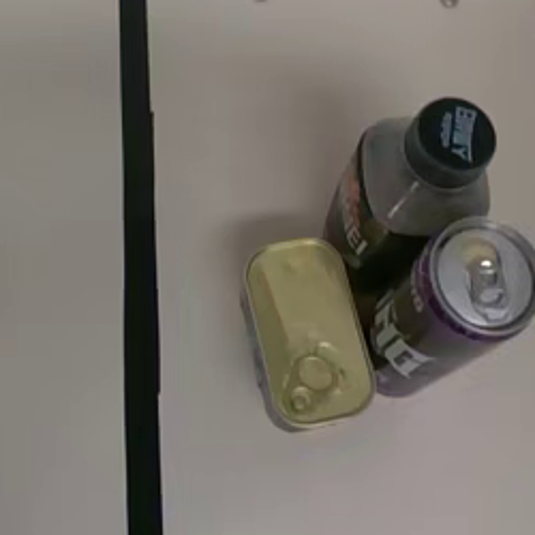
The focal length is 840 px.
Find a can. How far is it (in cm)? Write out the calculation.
Location: (469, 292)
Endpoints: (419, 257), (476, 355)
Span in the image = sqrt((476 - 419)**2 + (355 - 257)**2) = 113 px
True span ~ 5.2 cm
Distance = focal length * true span / span in the image = 840 * 5.2 / 113 = 38.7 cm
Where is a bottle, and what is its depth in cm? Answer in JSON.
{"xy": [414, 176], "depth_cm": 39.7}
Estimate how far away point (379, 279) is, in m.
0.458
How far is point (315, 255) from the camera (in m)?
0.470
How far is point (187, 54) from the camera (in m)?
0.562
